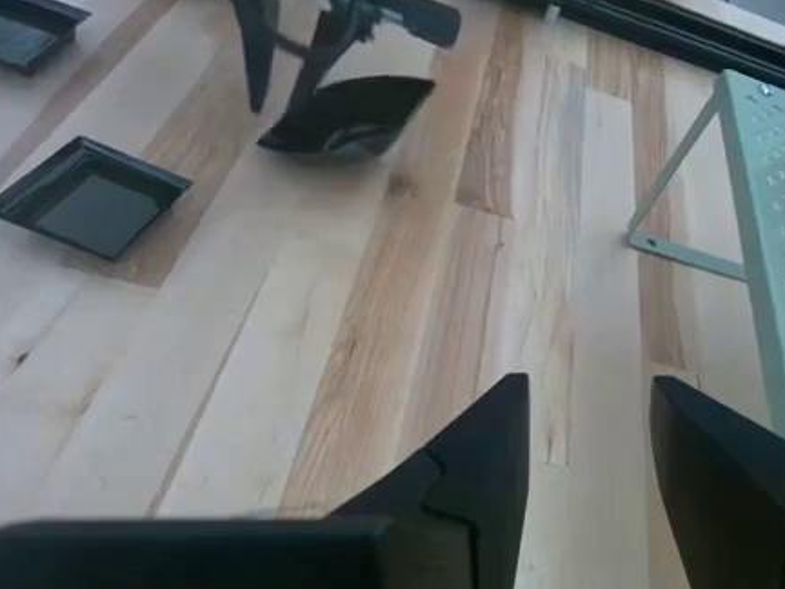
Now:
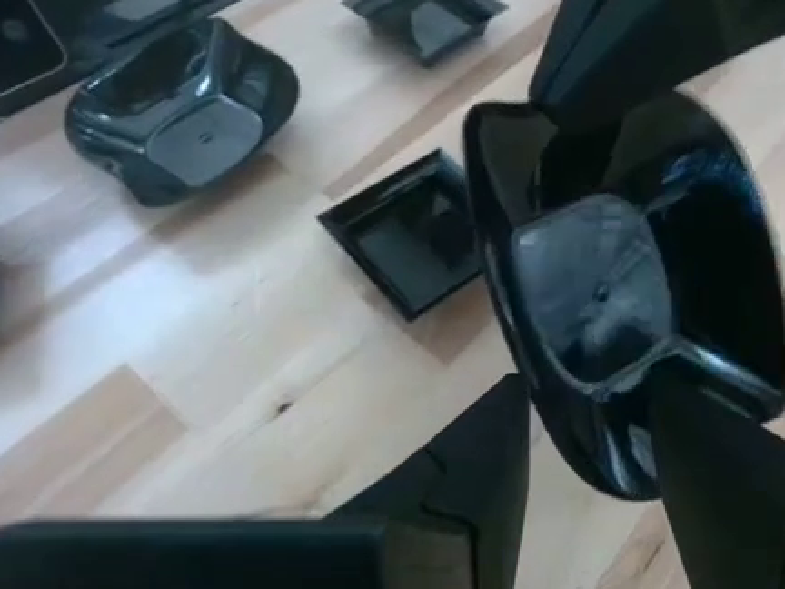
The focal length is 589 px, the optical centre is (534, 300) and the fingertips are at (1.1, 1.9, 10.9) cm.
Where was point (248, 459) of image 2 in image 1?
[2, 400]
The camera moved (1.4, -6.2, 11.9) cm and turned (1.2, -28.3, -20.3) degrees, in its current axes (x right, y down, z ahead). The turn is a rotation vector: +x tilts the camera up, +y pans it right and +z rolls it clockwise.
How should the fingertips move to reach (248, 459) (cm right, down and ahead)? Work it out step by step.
Same point in image 1: (2, 400)
Lens distortion: small
Corrected for the turn = (2, 400) rotated by (-1.2, 28.3, 20.3) degrees = (382, 286)
Disparity in y = 286 - 459 = -173 px
Pixels from centre = 286 - 300 = -14 px
Depth = (focal length * move down - pixels from centre * move ahead) / disparity = (589 * (-6.2) - (-14) * 11.9) / (-173) = (-3651.8 - (-166.6)) / (-173) = -3485.2 / (-173) = 20.1 cm
Right of the camera ≈ -9.9 cm
Down from the camera ≈ 5.5 cm
From the fingertips = (right, down, depth) - fingertips = (-9.9, 5.5, 20.1) - (1.1, 1.9, 10.9) = (-11.0, 3.6, 9.2) cm
If I closed now, would that point be between the fingertips? no
